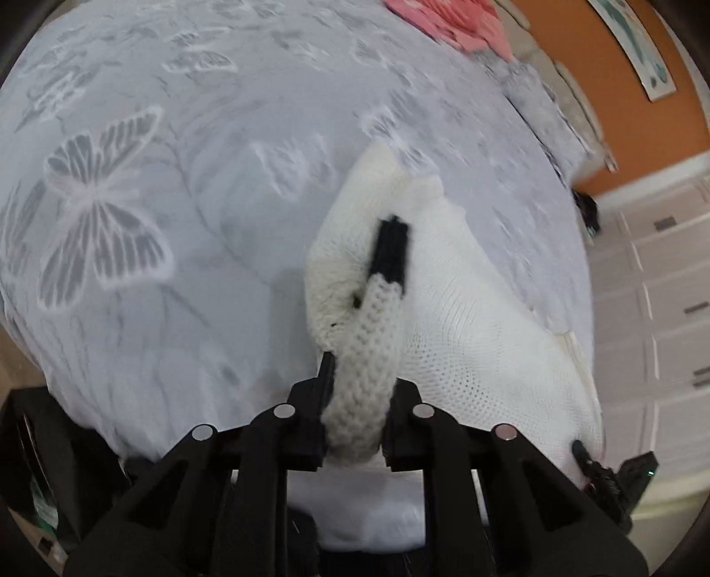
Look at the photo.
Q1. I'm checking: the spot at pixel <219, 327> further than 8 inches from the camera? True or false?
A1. false

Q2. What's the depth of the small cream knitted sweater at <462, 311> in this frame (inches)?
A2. 8.8

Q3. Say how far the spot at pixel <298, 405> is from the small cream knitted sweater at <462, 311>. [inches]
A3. 7.1

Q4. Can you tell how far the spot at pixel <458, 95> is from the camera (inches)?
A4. 19.5

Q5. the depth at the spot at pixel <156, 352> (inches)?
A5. 4.9

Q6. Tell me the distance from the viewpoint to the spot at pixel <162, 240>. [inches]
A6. 5.4

